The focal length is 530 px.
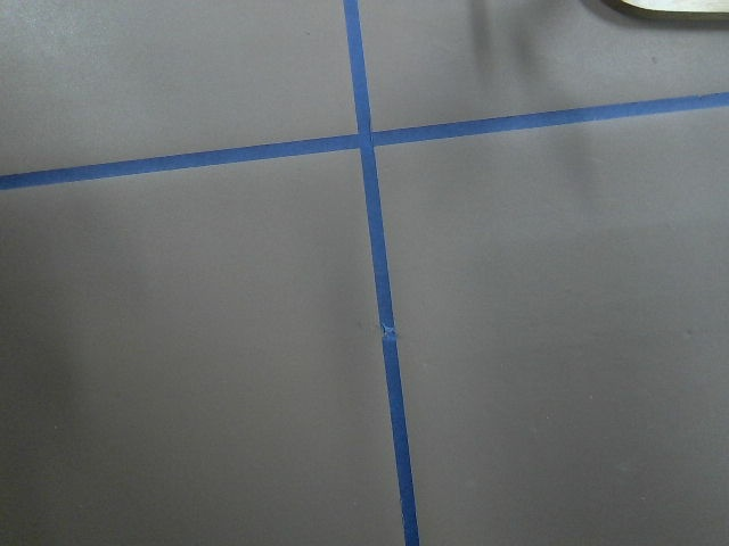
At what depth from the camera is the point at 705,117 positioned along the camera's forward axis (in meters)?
0.365

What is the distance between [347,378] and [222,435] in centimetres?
9.5

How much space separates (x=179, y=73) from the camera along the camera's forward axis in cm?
36.9

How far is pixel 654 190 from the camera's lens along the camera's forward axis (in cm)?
36.5

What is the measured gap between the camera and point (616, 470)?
1.192 ft

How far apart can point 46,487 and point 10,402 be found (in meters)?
0.064

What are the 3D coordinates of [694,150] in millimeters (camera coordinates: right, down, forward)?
(228, -87, 365)

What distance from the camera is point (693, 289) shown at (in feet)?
1.195

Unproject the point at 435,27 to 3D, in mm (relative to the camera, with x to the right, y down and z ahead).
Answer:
(49, -173, 368)

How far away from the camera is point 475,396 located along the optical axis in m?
0.365

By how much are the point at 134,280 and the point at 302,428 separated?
15.5 cm

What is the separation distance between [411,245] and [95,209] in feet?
0.727

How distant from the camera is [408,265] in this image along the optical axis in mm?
366

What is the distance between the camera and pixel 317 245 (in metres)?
0.367

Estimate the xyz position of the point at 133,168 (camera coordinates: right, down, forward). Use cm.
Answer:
(-16.1, -7.5, 36.9)

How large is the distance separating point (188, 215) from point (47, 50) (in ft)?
0.506

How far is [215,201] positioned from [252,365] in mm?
117

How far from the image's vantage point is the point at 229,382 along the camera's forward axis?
366 mm
